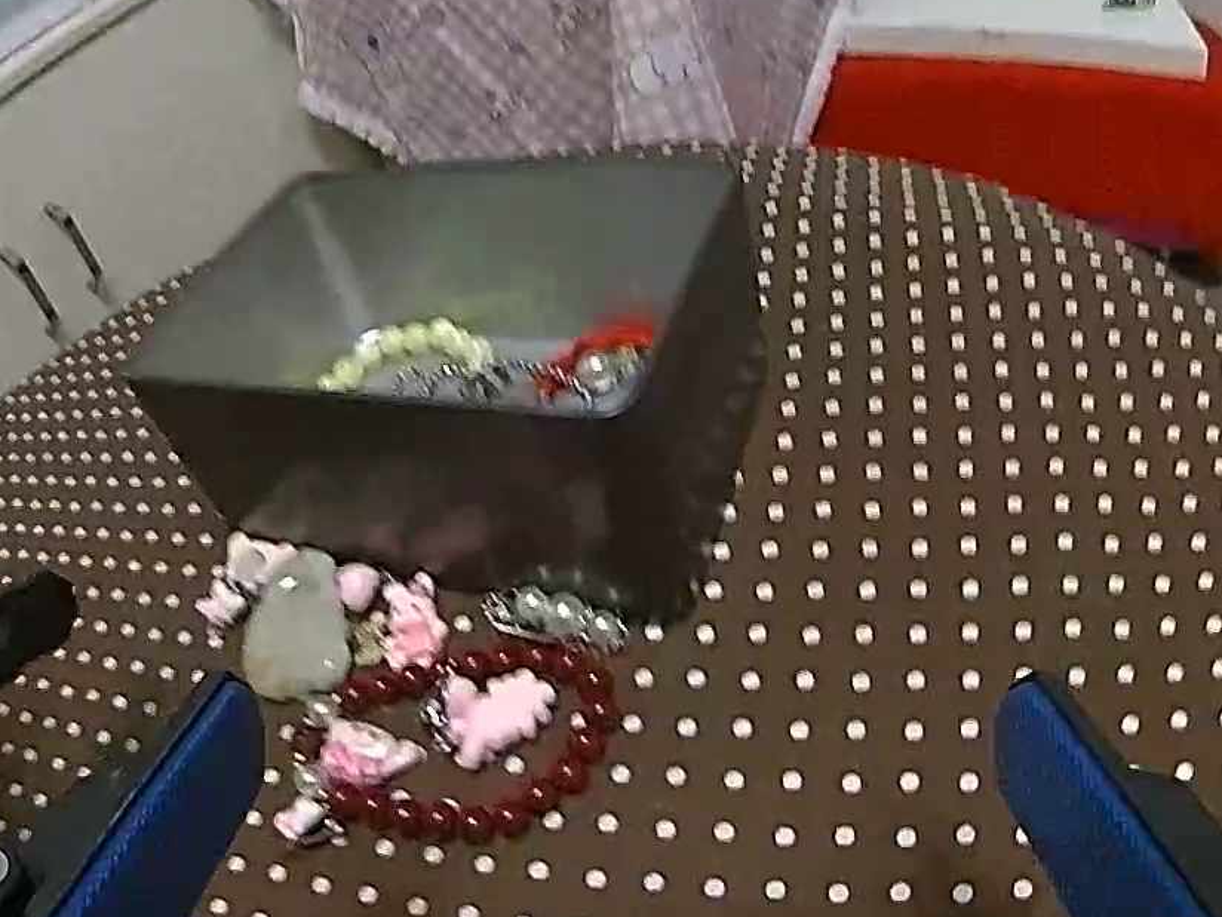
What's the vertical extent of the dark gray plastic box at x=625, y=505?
6.4 cm
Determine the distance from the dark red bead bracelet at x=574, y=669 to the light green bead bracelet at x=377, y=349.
14.5 cm
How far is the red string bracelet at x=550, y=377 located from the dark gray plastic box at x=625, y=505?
9.7 cm
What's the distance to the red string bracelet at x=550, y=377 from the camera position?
27.0 cm
